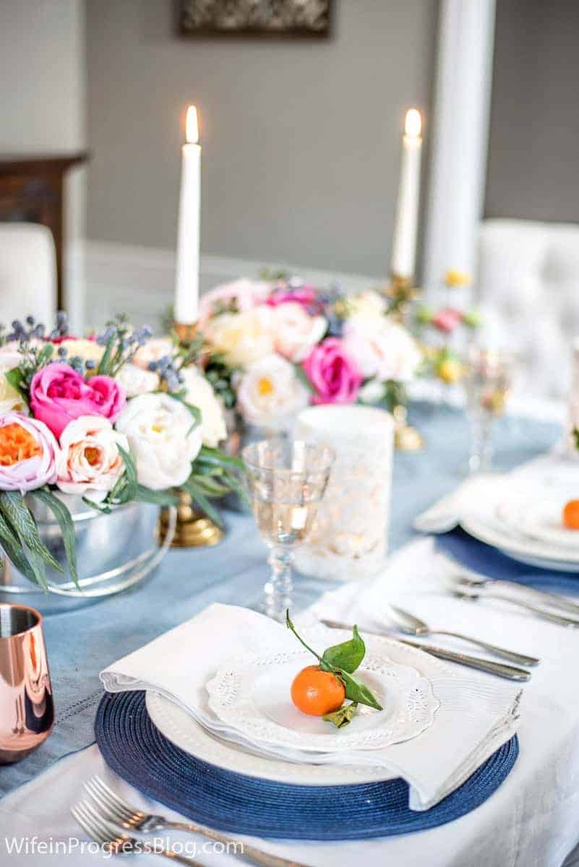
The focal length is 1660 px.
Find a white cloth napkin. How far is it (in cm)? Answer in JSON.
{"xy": [253, 633], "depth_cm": 164.6}
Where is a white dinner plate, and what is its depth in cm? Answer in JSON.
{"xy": [290, 727], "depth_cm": 149.1}
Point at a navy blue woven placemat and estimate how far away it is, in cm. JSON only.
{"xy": [268, 796], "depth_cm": 142.0}
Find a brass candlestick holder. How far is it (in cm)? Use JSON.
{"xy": [186, 511], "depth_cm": 208.2}
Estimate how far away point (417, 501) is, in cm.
225.9
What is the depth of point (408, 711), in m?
1.500
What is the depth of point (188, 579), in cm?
193.9
